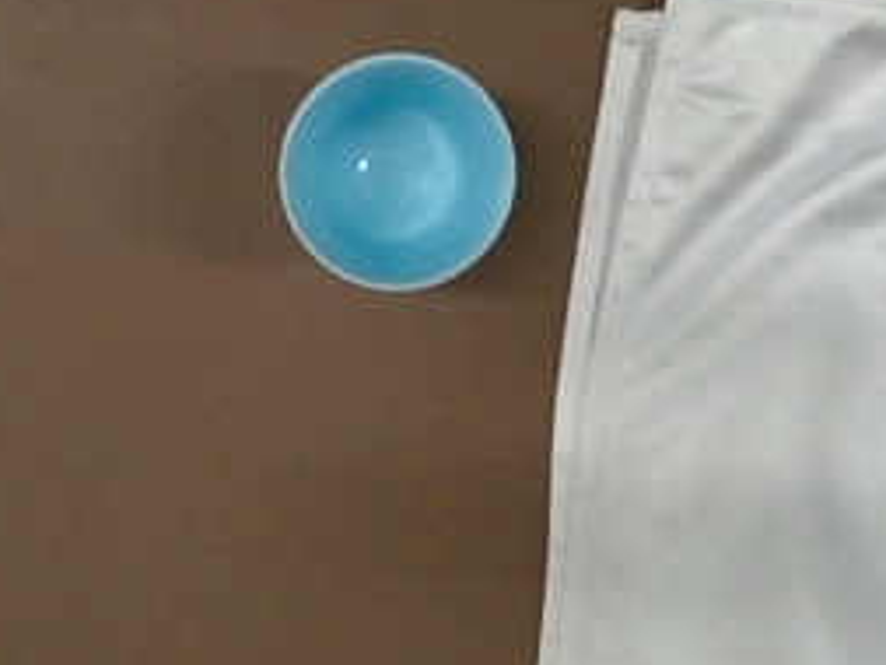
| width of the blue cup in scene | 8.5 cm. |
| the blue cup distance from viewpoint | 51.8 cm. |
